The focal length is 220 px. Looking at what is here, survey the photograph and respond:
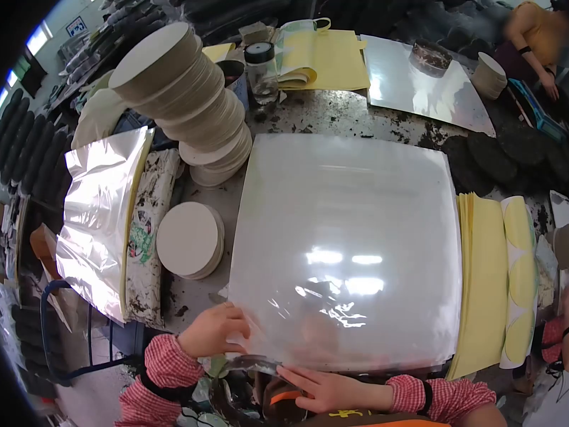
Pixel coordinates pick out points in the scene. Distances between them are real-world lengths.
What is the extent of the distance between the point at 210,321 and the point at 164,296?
22.1 cm

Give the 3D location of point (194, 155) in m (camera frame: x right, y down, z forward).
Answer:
(-0.194, -0.122, 0.428)

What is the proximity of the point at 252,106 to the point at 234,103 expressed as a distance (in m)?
0.21

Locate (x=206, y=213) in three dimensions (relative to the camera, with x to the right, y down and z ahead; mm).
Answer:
(-154, -1, 413)

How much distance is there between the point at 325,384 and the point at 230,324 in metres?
0.18

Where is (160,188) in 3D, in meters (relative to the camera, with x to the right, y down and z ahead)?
(-0.301, -0.062, 0.467)

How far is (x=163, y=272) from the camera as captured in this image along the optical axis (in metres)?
0.47

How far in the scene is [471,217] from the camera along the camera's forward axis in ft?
1.28

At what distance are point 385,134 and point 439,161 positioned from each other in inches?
6.31

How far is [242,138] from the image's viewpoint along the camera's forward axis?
47.6 cm

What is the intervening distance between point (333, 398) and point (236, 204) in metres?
0.43

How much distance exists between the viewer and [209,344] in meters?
0.29

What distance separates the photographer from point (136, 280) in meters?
0.41

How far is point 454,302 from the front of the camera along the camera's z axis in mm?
348

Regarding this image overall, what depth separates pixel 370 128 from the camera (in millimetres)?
525

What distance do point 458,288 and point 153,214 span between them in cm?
71.8

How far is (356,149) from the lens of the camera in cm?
48.9

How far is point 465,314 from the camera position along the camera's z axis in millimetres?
341
